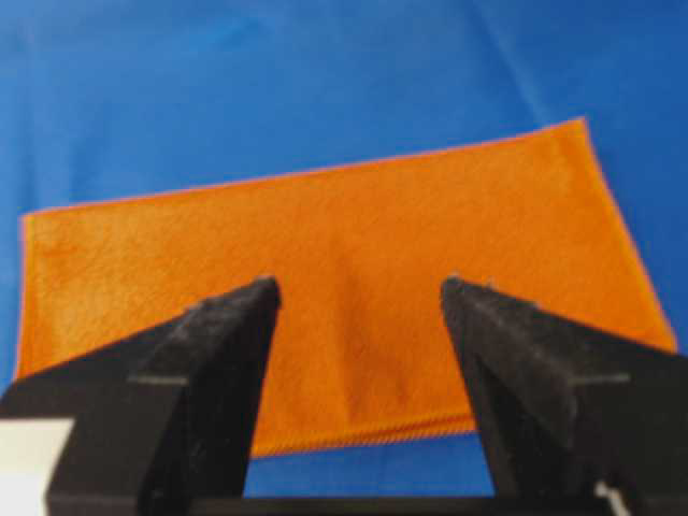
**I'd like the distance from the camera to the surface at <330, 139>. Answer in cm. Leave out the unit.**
37.4

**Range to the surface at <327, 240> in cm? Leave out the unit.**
33.7

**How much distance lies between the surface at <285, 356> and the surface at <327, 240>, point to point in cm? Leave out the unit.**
6.3

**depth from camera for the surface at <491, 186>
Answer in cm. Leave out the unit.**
34.6

